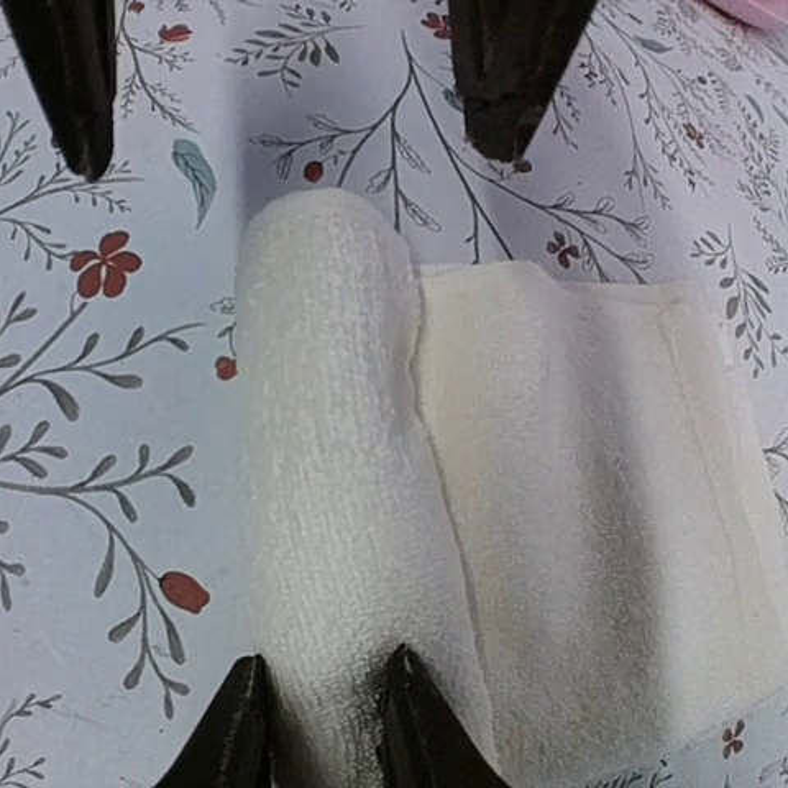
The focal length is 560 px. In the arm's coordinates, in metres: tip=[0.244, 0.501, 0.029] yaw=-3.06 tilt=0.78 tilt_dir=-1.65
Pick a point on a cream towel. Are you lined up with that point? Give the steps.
Cream towel: pixel (623, 611)
Where the gripper would land if lowered straight down: (324, 675)
Offset right in the image ≈ 0.081 m
Offset up in the image ≈ 0.003 m
Image right, in the arm's axes = (cos(yaw), sin(yaw)) = (cos(-3.06), sin(-3.06)) = (-0.997, -0.082)
Image up, in the arm's axes = (-sin(yaw), cos(yaw)) = (0.082, -0.997)
Move = offset right × image right + offset up × image up = 0.081 × (-0.997, -0.082) + 0.003 × (0.082, -0.997) = (-0.081, -0.010) m
New position = tip + move = (0.244, 0.501) + (-0.081, -0.010) = (0.163, 0.491) m
Length of the move = √((-0.081)² + (-0.010)²) = 0.082 m
Lined up (within 0.02 m)? 0.082 ≥ 0.02, so no
